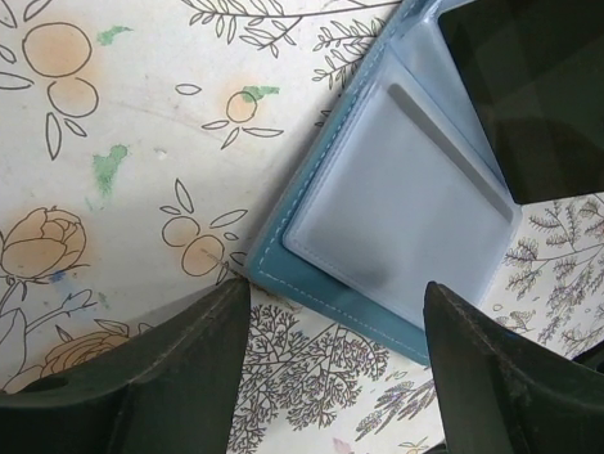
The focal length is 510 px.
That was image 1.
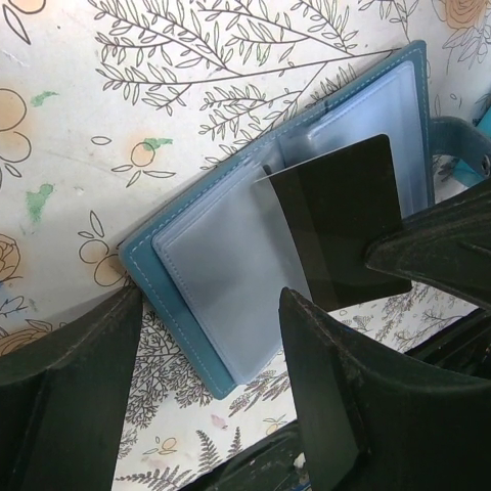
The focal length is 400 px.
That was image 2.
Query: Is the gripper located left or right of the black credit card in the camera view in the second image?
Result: left
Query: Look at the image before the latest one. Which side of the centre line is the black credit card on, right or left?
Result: right
